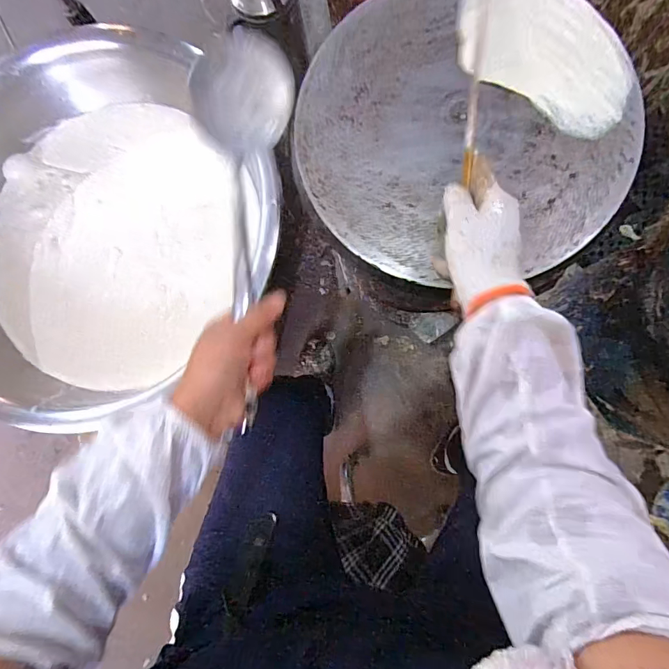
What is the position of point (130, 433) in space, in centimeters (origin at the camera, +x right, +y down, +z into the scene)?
(-15.6, 7.6, 31.6)

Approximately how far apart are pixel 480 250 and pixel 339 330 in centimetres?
81.6

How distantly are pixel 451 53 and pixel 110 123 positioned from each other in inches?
24.40

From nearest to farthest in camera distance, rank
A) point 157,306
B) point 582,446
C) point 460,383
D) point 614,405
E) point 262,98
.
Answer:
point 582,446 → point 460,383 → point 262,98 → point 614,405 → point 157,306

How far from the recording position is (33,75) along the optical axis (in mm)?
752

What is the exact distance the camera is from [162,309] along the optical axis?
0.729 meters

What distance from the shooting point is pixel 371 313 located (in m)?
1.180

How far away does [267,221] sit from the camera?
58.9 cm

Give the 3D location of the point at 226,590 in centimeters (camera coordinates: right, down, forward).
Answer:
(-12.2, 28.7, 46.6)

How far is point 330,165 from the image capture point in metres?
0.502

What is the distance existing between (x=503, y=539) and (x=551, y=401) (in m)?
0.109

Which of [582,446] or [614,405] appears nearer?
[582,446]

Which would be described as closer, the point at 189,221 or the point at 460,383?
the point at 460,383

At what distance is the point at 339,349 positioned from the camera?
3.802 ft

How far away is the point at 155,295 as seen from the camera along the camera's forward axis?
73.7 centimetres

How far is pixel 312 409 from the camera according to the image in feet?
2.145

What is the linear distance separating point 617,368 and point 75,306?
2.978 feet

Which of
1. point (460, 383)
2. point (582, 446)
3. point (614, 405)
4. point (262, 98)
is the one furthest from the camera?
point (614, 405)

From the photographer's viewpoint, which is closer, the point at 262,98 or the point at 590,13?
the point at 262,98

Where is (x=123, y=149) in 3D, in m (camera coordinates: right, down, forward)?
(-0.400, -0.350, 0.786)

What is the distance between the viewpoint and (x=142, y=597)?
25.73 inches

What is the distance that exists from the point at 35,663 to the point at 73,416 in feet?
0.831

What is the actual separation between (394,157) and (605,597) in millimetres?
448
